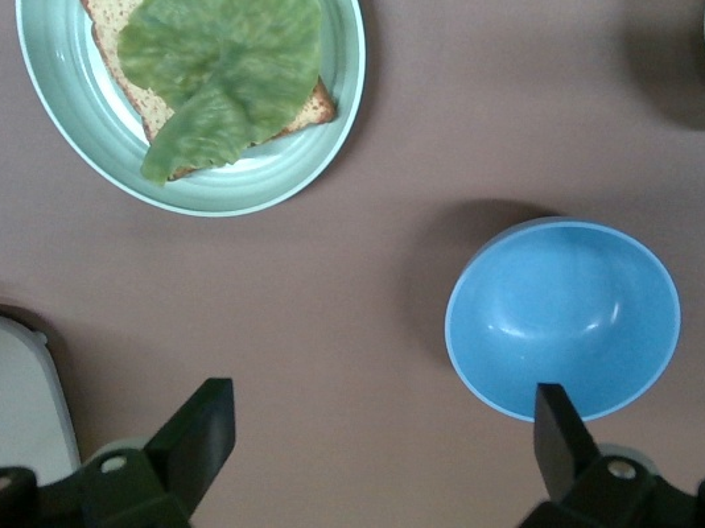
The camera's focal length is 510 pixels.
> Distance from the end of the fingers to the blue bowl near <564, 302>, please. Use mm.
around 208 millimeters
> State the lateral offset of the green plate near <83, 99> with respect to the gripper tips. Use mm.
194 millimeters left
> Looking down the gripper's axis, how far ahead of the tips is the green plate near <83, 99> (mm)?
around 156 millimeters
